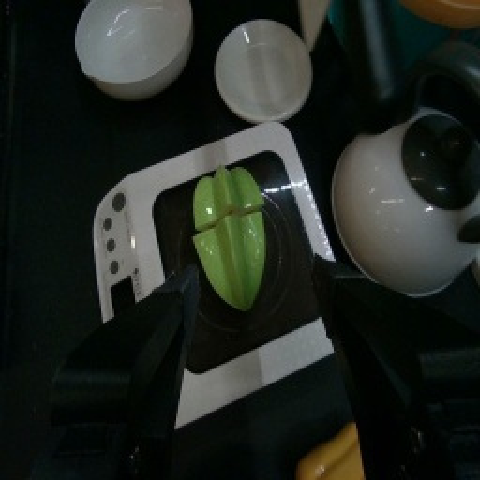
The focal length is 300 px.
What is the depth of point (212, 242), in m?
0.203
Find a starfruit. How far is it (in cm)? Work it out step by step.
Position in the image: (235, 233)
Opposite edges: (194, 239), (265, 239)
Apparent size = 265 - 194 = 71 px
True size ~ 5.0 cm
Distance from the camera = focal length * true size / apparent size = 300 * 5.0 / 71 = 21.1 cm
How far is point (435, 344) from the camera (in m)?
0.074
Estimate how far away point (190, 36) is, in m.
0.294
